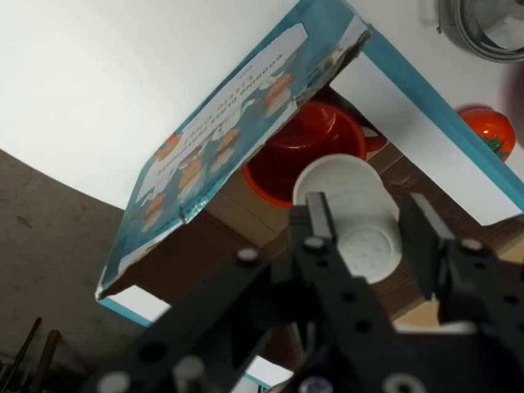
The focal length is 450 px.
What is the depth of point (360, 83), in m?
0.222
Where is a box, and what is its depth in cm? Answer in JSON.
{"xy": [189, 183], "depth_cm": 29.0}
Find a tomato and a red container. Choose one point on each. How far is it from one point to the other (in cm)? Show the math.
Tomato: at (489, 122), depth ≈ 37.5 cm
Red container: at (322, 133), depth ≈ 40.1 cm
Difference across the image ≈ 13.7 cm
Depth difference = 40.1 - 37.5 = 2.6 cm
Straight-line distance = √(difference across the image² + depth difference²) = √(13.7² + 2.6²) = 13.9 cm
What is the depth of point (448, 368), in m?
0.086
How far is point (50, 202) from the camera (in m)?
1.323
